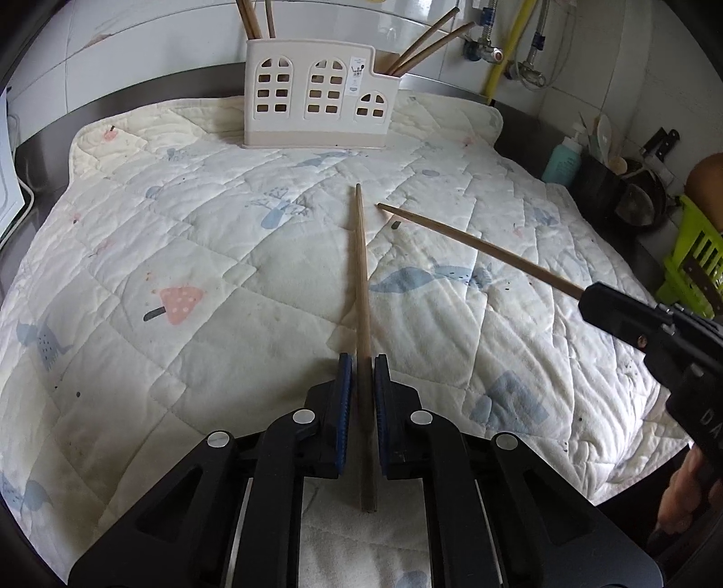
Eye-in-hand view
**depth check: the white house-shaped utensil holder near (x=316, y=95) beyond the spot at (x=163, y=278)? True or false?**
True.

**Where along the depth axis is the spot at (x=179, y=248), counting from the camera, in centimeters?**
15.7

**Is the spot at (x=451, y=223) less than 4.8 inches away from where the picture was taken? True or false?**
False.

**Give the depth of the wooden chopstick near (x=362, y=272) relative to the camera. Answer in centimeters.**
16.3

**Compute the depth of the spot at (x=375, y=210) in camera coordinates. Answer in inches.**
8.8

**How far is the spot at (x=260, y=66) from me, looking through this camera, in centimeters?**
22.0

